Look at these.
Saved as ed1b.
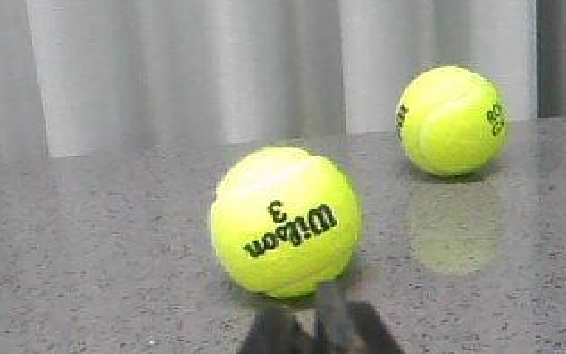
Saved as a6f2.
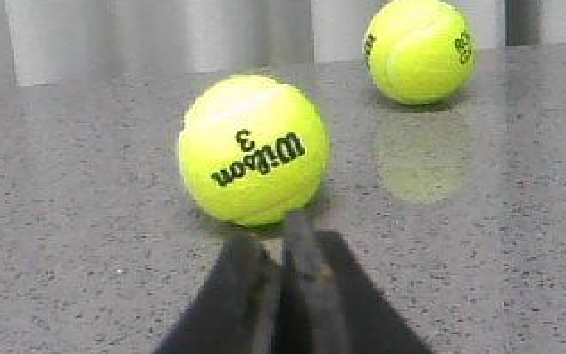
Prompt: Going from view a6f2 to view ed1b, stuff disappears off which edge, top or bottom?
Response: bottom

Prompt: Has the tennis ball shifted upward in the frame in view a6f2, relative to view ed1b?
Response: yes

